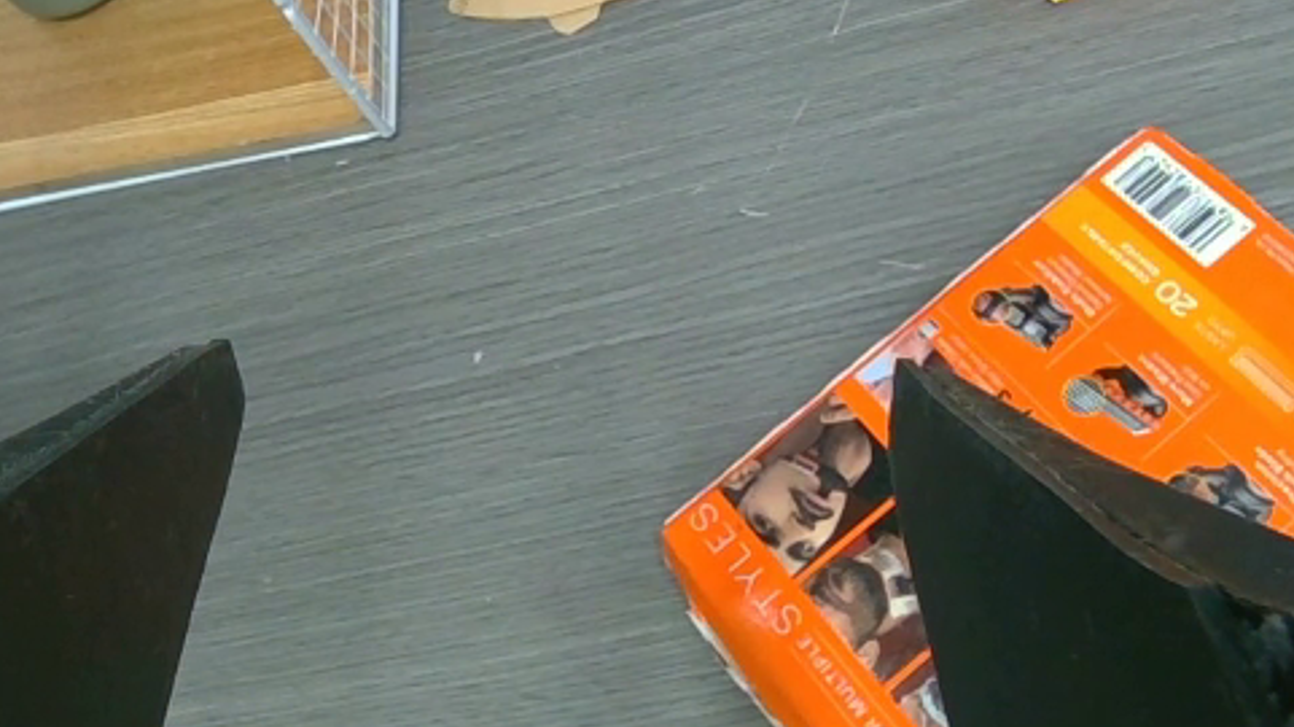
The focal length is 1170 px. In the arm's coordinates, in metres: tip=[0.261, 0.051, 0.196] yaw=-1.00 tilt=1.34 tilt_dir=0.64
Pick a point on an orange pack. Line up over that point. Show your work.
Orange pack: pixel (1155, 319)
Going straight down, the gripper lands at: (733, 595)
Offset right in the picture ≈ 0.111 m
Offset up in the picture ≈ 0.064 m
Picture right, in the arm's axes = (cos(yaw), sin(yaw)) = (cos(-1.00), sin(-1.00)) = (0.540, -0.841)
Picture up, in the arm's axes = (-sin(yaw), cos(yaw)) = (0.841, 0.540)
Move = offset right × picture right + offset up × picture up = 0.111 × (0.540, -0.841) + 0.064 × (0.841, 0.540) = (0.114, -0.059) m
New position = tip + move = (0.261, 0.051) + (0.114, -0.059) = (0.375, -0.008) m
Length of the move = √(0.114² + (-0.059)²) = 0.128 m
Lined up to begin with (within 0.02 m)? 0.128 ≥ 0.02, so no
